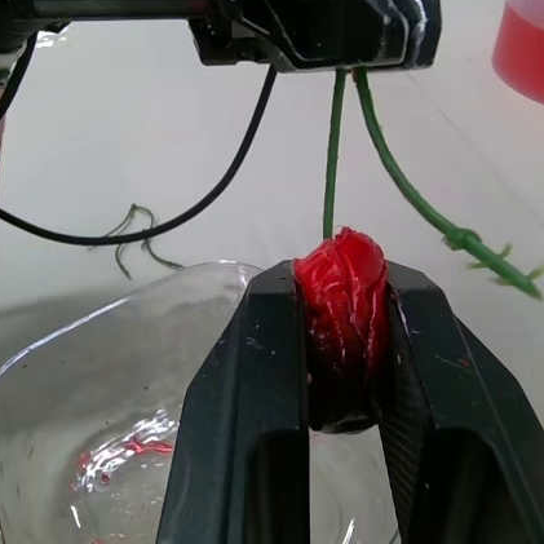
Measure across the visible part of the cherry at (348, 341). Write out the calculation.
True span ≈ 3.0 cm
Edge pixels: (336, 234), (359, 429)
Apparent span = √((359 − 336)² + (429 − 234)²) = 196 px
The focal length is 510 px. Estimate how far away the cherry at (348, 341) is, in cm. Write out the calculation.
Depth = focal length × true span ÷ apparent span = 510 × 3.0 ÷ 196 = 7.8 cm
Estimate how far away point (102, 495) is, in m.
0.251
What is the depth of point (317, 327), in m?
0.076
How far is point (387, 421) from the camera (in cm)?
7.3
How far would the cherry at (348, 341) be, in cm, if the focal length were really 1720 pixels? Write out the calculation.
Depth = focal length × true span ÷ apparent span = 1720 × 3.0 ÷ 196 = 26.3 cm
